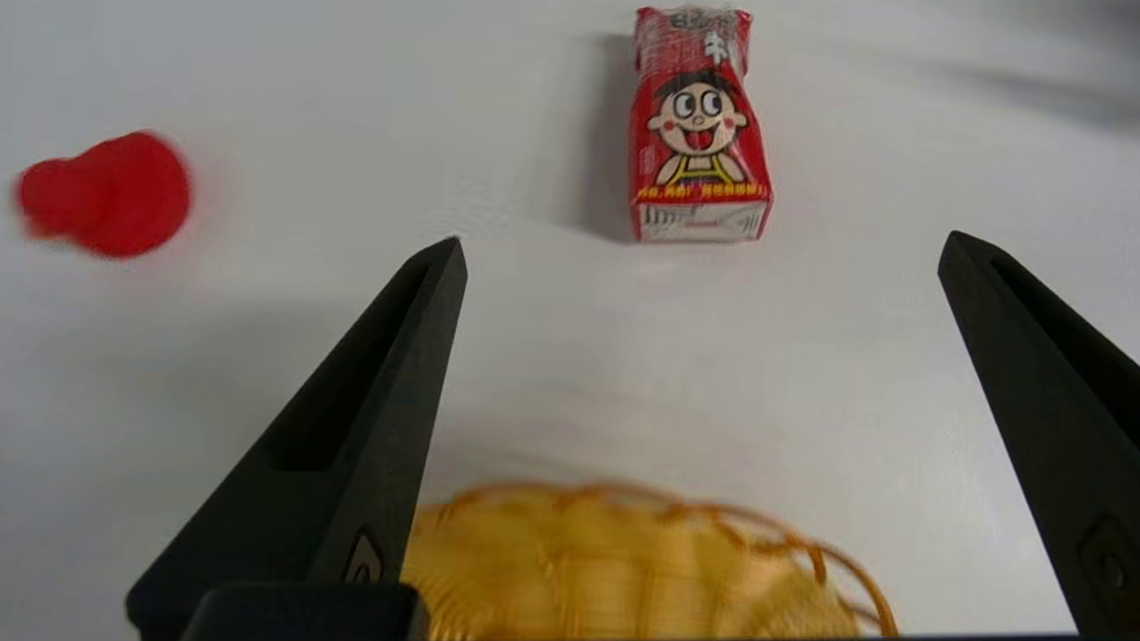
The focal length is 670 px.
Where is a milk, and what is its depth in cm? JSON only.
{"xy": [699, 126], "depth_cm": 22.9}
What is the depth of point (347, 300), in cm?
26.4
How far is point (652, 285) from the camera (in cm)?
26.3
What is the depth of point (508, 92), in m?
0.28
